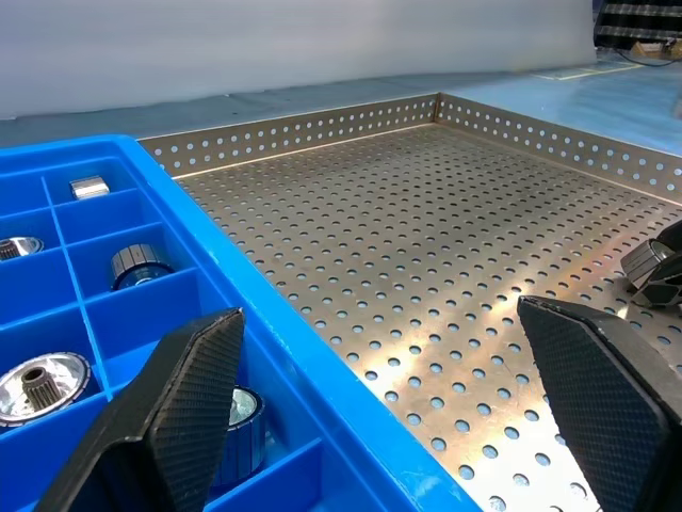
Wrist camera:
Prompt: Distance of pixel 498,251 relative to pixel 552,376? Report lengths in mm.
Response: 250mm.

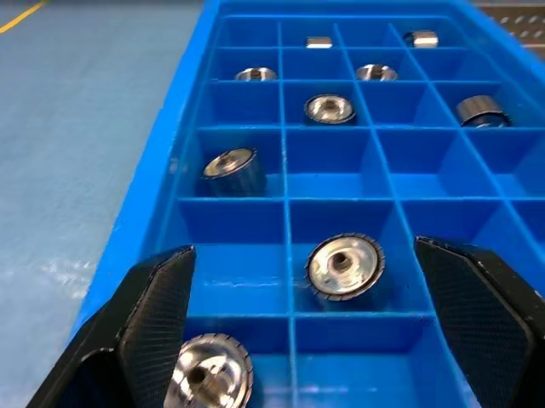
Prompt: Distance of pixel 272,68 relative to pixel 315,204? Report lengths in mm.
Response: 169mm.

